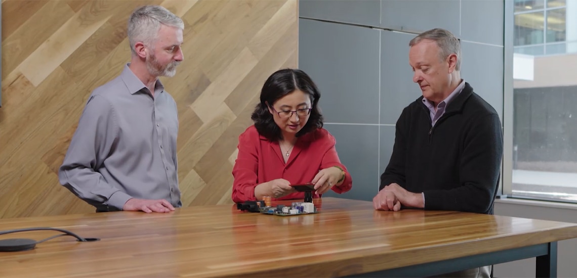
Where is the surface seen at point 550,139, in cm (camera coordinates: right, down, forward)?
(237, 1, 533)

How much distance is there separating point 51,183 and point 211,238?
6.00 ft

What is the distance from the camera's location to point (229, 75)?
3.90m

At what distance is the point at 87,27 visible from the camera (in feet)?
10.8

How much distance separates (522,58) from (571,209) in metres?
1.53

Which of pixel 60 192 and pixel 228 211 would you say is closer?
pixel 228 211

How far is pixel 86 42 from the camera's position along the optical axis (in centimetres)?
330

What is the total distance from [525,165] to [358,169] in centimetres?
191

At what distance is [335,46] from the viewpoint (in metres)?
4.48

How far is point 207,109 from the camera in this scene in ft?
12.5

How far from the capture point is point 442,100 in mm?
2656

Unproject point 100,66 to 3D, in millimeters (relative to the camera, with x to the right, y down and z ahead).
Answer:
(-1061, -408, 3344)

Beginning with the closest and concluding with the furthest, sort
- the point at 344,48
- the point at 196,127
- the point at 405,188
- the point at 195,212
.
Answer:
the point at 195,212 → the point at 405,188 → the point at 196,127 → the point at 344,48

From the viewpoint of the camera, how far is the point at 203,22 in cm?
376

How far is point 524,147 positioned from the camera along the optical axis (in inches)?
219

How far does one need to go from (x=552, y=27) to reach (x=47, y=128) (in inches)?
172

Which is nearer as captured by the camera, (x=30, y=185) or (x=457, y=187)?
(x=457, y=187)

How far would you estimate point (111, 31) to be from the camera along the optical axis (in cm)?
337

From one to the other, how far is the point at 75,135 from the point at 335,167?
3.79 feet

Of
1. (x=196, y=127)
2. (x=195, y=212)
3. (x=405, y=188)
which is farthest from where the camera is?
(x=196, y=127)

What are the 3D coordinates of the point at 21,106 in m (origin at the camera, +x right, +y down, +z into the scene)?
(-1.40, -0.17, 3.10)

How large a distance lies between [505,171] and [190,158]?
3367 mm

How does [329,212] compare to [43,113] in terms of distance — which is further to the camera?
[43,113]
